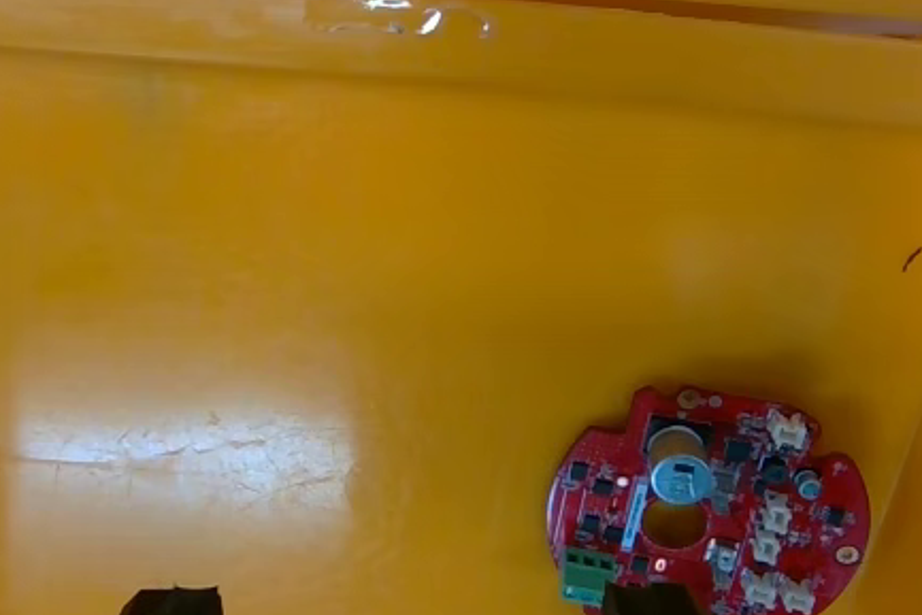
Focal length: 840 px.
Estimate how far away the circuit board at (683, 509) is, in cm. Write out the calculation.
Physical size ≈ 9.0 cm
Edges: (554, 483), (865, 546)
Size in pixels = √((865 − 554)² + (546 − 483)²) = 317 px
Distance from the camera = focal length × physical size / size in pixels = 840 × 9.0 / 317 = 23.8 cm
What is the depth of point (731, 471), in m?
0.234
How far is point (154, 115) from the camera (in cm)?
20.9
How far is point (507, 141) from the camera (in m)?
0.211
